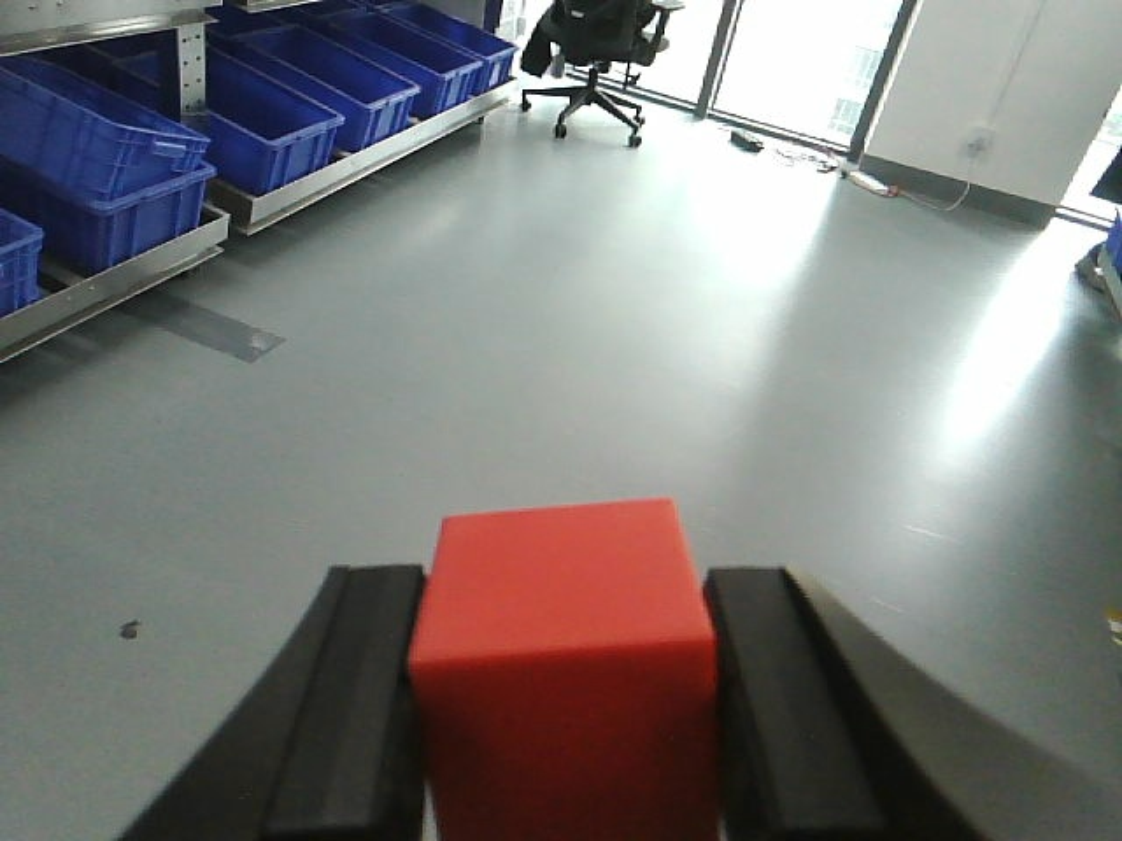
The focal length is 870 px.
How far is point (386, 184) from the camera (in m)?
3.044
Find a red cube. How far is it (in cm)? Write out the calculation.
Pixel: (563, 657)
Edge pixels: (411, 673), (714, 669)
Size in pixels = √((714 - 411)² + (673 - 669)²) = 303 px
Physical size ≈ 3.2 cm
Distance = focal length × physical size / size in pixels = 870 × 3.2 / 303 = 9.2 cm
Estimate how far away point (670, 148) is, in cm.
407.5
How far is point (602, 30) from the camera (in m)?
3.753
